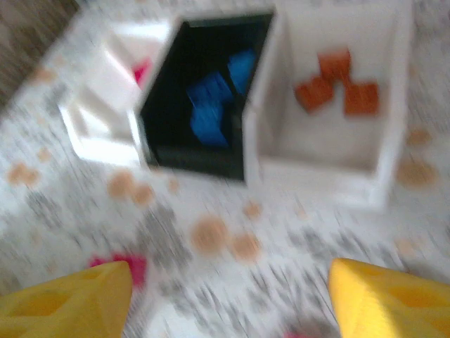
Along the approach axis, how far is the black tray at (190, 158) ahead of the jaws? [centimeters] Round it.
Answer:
20 cm.
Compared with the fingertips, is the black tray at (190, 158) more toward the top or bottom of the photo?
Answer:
Top.
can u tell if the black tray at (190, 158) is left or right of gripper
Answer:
Left.
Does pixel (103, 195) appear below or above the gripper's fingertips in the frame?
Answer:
Above.
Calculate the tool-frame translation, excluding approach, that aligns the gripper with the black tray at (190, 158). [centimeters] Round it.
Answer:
4 cm left, 4 cm down.
